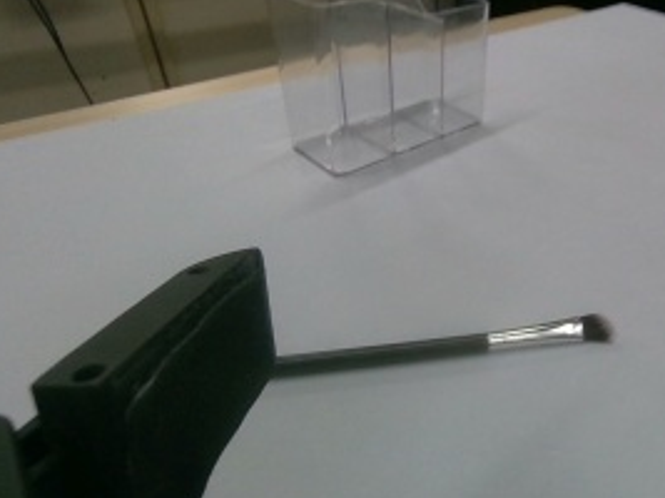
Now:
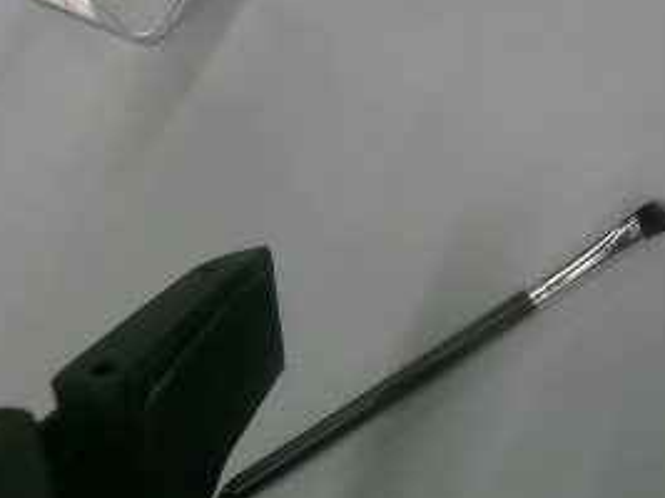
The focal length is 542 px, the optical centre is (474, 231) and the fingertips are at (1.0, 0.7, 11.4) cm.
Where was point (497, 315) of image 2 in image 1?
[460, 339]
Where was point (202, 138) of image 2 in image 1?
[336, 218]
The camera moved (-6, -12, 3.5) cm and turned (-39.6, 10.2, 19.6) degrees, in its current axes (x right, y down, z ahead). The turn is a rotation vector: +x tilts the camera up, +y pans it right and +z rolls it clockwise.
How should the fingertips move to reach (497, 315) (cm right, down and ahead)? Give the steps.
Match in image 1: (460, 339)
Lens distortion: small
Without the rotation = (460, 339) rotated by (39.6, -10.2, -19.6) degrees = (323, -38)
Disparity in y = -38 − 315 = -353 px
Pixels from centre = -38 − 231 = -269 px
Depth = (focal length × move down − pixels from centre × move ahead) / disparity = (542 × (-12) − (-269) × 3.5) / (-353) = (-6504 − (-941.5)) / (-353) = -5562.5 / (-353) = 15.8 cm
Right of the camera = (x − centre x) × depth / focal length = (497 − 474) × 15.8 / 542 = 0.7 cm
Down from the camera = (y − centre y) × depth / focal length = (315 − 231) × 15.8 / 542 = 2.4 cm
Offset = (right, down, depth) − fingertips = (0.7, 2.4, 15.8) − (1.0, 0.7, 11.4) = (-0.3, 1.7, 4.4) cm
Would the fingertips close on that exact spot? no
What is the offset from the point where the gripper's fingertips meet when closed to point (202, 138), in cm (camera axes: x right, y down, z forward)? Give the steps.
Match in image 1: (336, 218)
Lens distortion: small
Without the rotation = (336, 218) rotated by (39.6, -10.2, -19.6) degrees = (92, -152)
Disparity in y = -152 − 138 = -290 px
Pixels from centre = -152 − 231 = -383 px
Depth = (focal length × move down − pixels from centre × move ahead) / disparity = (542 × (-12) − (-383) × 3.5) / (-290) = (-6504 − (-1340.5)) / (-290) = -5163.5 / (-290) = 17.8 cm
Right of the camera = (x − centre x) × depth / focal length = (202 − 474) × 17.8 / 542 = -8.9 cm
Down from the camera = (y − centre y) × depth / focal length = (138 − 231) × 17.8 / 542 = -3.1 cm
Offset = (right, down, depth) − fingertips = (-8.9, -3.1, 17.8) − (1.0, 0.7, 11.4) = (-9.9, -3.8, 6.4) cm
Would the fingertips close on that exact spot? no
